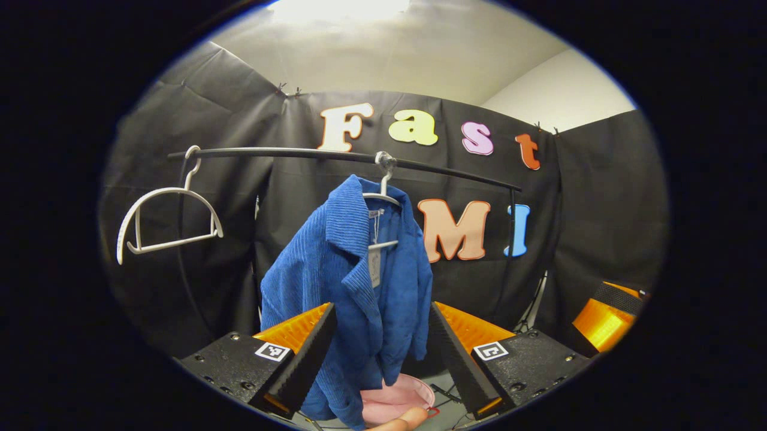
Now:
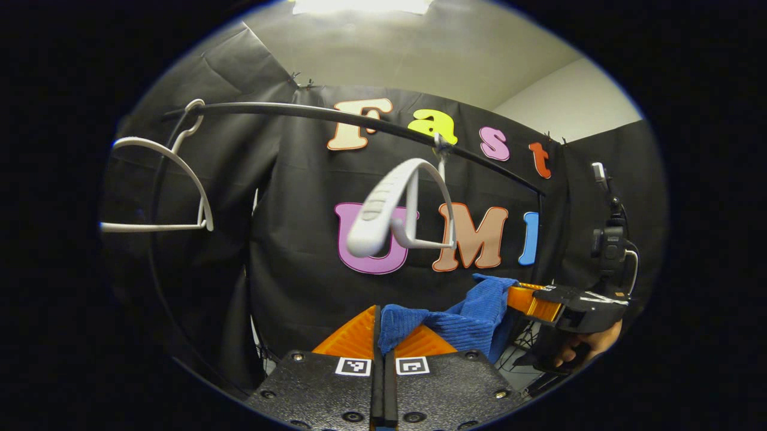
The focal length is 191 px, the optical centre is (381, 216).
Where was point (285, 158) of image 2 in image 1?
[280, 166]
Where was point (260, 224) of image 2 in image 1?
[262, 225]
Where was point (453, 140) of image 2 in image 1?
[433, 139]
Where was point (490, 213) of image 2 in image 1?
[470, 207]
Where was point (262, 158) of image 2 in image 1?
[260, 168]
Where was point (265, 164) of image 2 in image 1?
[263, 173]
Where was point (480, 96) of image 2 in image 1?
[473, 88]
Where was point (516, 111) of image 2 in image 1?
[509, 101]
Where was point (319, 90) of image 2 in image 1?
[306, 98]
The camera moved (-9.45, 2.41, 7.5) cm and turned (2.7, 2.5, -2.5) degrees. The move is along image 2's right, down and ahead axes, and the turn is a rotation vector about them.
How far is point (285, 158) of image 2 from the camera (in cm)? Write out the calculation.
Match in image 1: (280, 166)
Lens distortion: too large to triangulate
Depth ≈ 67.4 cm
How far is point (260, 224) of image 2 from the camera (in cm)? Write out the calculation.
Match in image 1: (262, 225)
Lens distortion: too large to triangulate
Depth ≈ 61.5 cm
